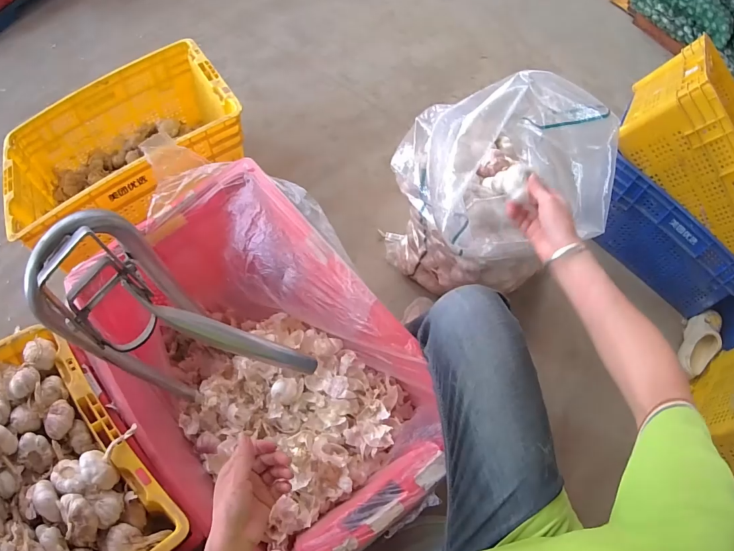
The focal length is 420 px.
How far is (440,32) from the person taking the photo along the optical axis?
1.481m

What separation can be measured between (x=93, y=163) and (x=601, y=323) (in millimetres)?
1250

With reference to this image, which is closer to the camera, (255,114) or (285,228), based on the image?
(285,228)

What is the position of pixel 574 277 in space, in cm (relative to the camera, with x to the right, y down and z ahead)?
(23.5, 0.6, 42.7)

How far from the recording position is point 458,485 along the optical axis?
17.45 inches

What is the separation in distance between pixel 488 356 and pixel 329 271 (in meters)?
0.309

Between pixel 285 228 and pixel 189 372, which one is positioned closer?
pixel 285 228

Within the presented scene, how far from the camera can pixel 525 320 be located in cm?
100.7

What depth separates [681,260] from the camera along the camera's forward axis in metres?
0.909

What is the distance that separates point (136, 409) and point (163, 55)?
34.80 inches

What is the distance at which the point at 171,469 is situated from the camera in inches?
19.68

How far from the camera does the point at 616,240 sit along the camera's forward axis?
1.041 m

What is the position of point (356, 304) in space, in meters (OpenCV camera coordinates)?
(-0.016, 0.043, 0.624)

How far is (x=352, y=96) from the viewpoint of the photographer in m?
1.320

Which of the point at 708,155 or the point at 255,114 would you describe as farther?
the point at 255,114

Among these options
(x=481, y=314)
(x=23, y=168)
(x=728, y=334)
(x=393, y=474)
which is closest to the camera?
(x=481, y=314)

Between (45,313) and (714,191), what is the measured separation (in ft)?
4.003

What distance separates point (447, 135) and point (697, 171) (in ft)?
2.272

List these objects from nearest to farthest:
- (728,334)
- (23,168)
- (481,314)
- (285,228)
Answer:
(481,314)
(285,228)
(23,168)
(728,334)

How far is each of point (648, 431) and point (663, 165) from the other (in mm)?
775

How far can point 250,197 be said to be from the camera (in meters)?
0.690

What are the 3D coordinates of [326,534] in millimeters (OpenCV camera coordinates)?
(-54, 356, 484)

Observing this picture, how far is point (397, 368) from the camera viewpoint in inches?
28.48
